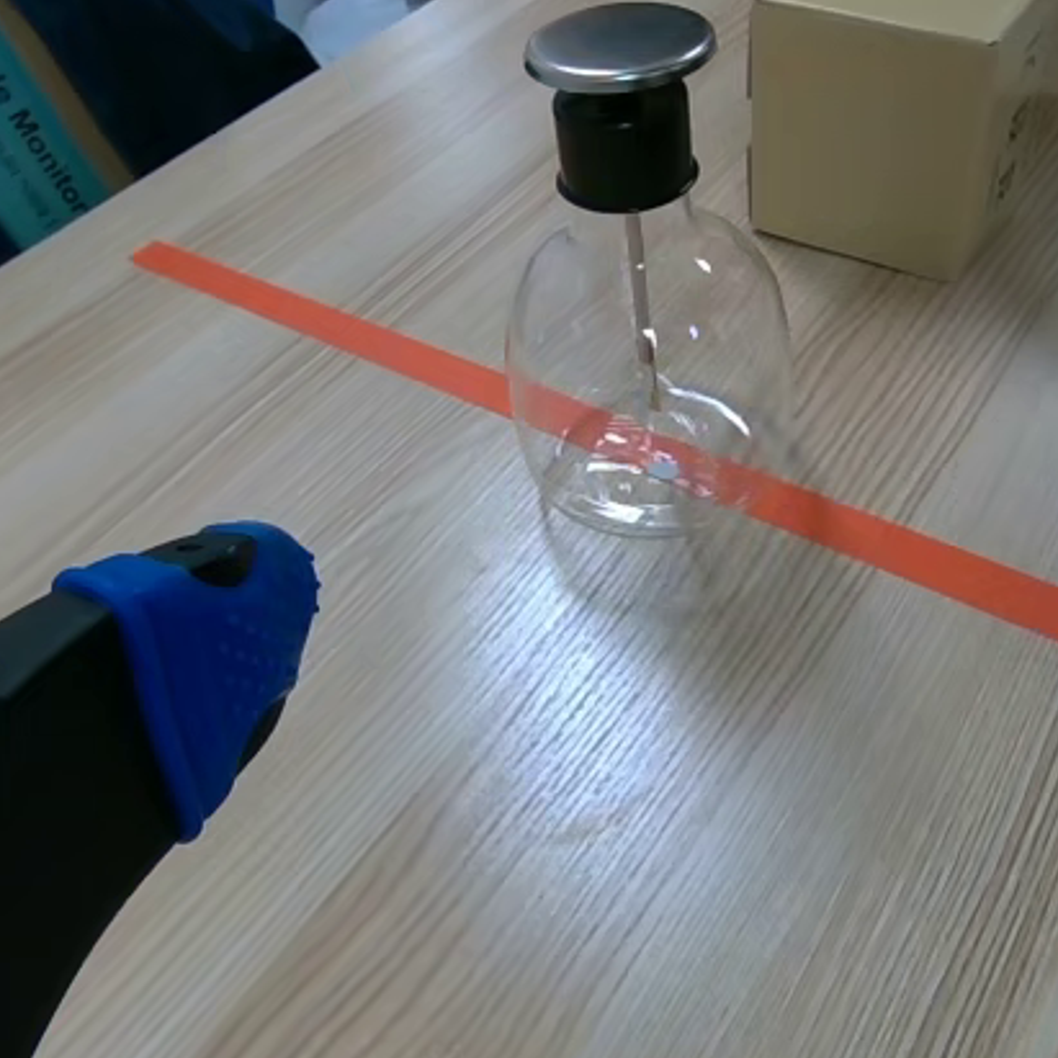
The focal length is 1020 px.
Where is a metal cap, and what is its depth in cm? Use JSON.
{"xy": [619, 47], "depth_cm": 25.3}
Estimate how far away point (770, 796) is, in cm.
28.2
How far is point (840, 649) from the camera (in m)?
0.31
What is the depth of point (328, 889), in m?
0.28
